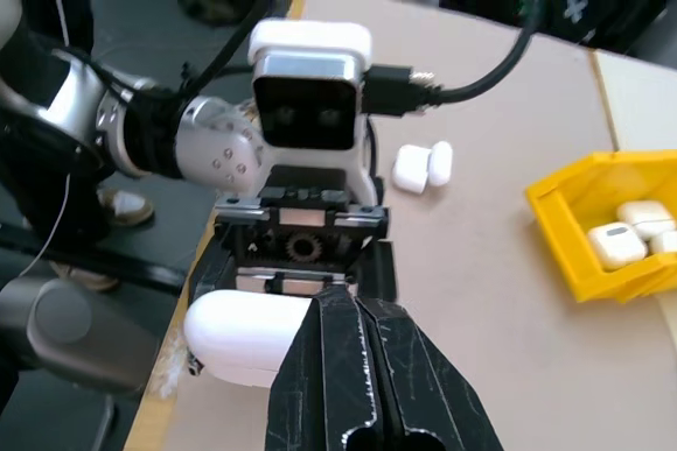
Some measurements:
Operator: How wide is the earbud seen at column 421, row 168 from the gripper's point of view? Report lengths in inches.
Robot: 2.1 inches
